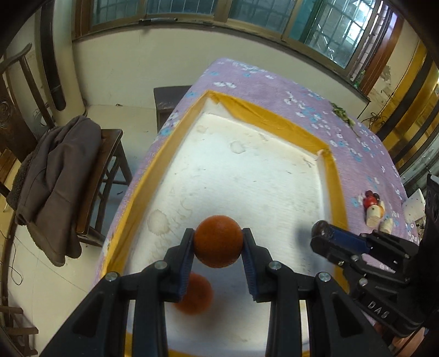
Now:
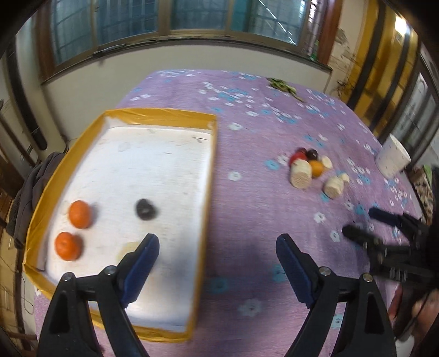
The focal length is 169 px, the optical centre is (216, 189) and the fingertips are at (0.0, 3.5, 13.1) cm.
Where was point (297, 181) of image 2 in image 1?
[370, 221]
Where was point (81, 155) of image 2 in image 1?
[178, 142]
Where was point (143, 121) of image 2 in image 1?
[254, 121]
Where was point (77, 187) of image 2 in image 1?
[178, 191]
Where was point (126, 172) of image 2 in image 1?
[252, 185]
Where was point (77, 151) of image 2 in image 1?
[178, 134]
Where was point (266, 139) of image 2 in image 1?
[349, 176]
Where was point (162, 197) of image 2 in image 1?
[296, 225]
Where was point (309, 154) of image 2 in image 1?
[376, 198]
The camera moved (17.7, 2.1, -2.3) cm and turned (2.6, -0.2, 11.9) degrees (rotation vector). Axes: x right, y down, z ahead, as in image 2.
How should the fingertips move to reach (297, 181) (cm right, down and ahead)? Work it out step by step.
Same point in image 1: (370, 221)
Lens distortion: too large to triangulate
Estimated depth ~ 23.5 cm
Right of the camera ~ 12.1 cm
Down from the camera ~ -1.2 cm
From the fingertips = (right, down, depth) - fingertips = (12.1, -1.2, 23.5) - (0.0, 3.5, 13.1) = (12.1, -4.7, 10.4) cm
If I closed now, would that point be between the fingertips? no
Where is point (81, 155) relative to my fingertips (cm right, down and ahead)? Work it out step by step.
Same point in image 1: (178, 142)
Lens distortion: too large to triangulate
Estimated depth ~ 21.4 cm
Right of the camera ~ -23.0 cm
Down from the camera ~ -5.8 cm
From the fingertips = (right, down, depth) - fingertips = (-23.0, -5.8, 21.4) - (0.0, 3.5, 13.1) = (-23.0, -9.3, 8.3) cm
If I closed now, would that point be between the fingertips? no
